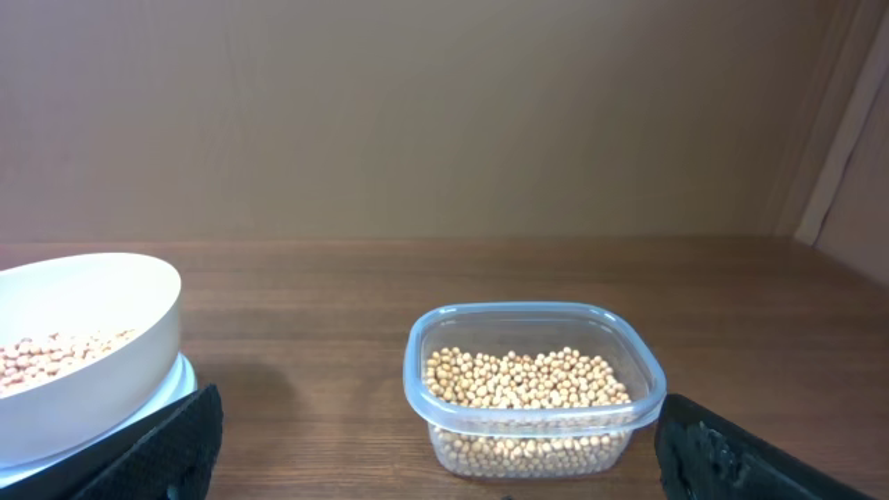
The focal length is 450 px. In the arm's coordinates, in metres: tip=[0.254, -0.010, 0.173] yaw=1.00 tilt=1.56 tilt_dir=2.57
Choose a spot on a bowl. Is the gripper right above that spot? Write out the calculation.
Bowl: pixel (495, 443)
Spot straight below the gripper: below the picture
Offset right in the picture ≈ 0.033 m
Offset up in the picture ≈ 0.120 m
Picture right, in the arm's axes = (cos(yaw), sin(yaw)) = (cos(1.00), sin(1.00)) = (0.540, 0.841)
Picture up, in the arm's axes = (-sin(yaw), cos(yaw)) = (-0.841, 0.540)
Move = offset right × picture right + offset up × picture up = 0.033 × (0.540, 0.841) + 0.120 × (-0.841, 0.540) = (-0.083, 0.093) m
Target = tip + move = (0.254, -0.010) + (-0.083, 0.093) = (0.171, 0.083) m
Length of the move = √((-0.083)² + 0.093²) = 0.125 m
Lined up (within 0.02 m)? 0.125 ≥ 0.02, so no
